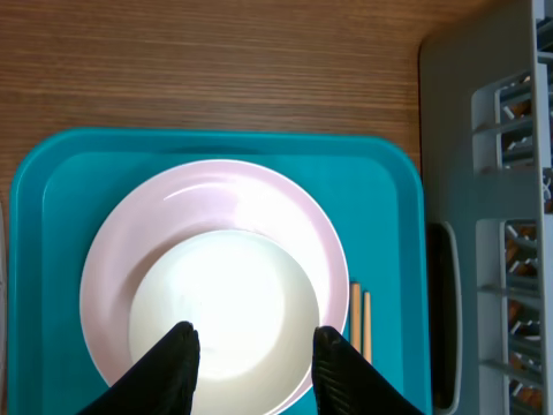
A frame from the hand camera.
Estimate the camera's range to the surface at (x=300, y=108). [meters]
0.304 m
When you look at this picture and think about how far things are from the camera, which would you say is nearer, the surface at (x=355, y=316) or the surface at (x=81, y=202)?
The surface at (x=81, y=202)
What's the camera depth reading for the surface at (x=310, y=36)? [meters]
0.310 m
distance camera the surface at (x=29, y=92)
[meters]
0.248 m
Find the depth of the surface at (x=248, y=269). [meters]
0.271 m
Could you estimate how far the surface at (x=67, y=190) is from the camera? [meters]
0.249 m
